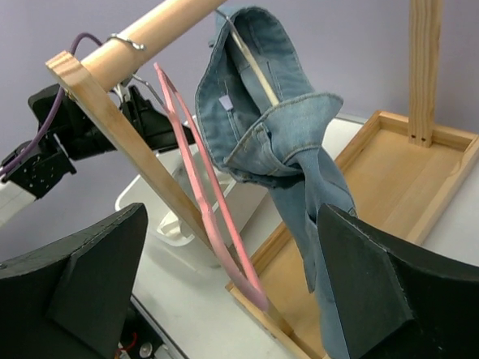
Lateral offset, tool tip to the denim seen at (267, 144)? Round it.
3 centimetres to the right.
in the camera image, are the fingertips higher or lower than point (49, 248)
Higher.
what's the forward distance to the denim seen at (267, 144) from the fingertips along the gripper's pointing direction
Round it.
Around 11 centimetres.
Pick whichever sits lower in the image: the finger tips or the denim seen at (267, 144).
The finger tips.
